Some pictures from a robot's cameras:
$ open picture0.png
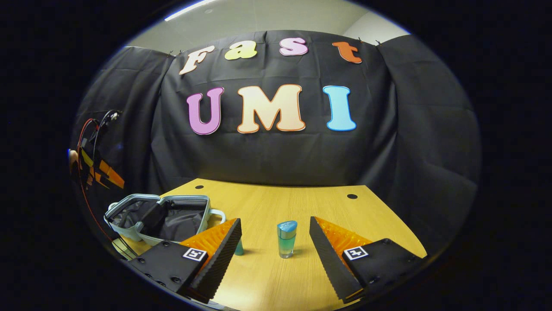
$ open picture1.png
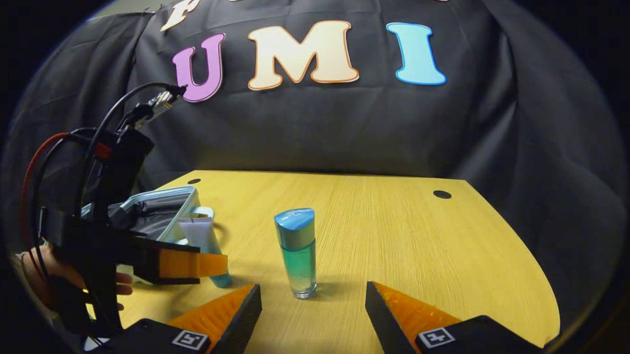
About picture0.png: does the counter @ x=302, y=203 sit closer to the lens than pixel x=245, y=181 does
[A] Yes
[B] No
A
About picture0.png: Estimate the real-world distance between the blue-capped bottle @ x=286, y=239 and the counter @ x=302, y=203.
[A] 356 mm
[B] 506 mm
A
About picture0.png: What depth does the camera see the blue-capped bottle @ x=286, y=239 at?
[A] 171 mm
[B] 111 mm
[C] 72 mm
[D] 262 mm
D
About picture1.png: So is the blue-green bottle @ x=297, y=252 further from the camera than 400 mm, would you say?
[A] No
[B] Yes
A
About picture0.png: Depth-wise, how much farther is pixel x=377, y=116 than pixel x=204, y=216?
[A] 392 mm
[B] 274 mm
B
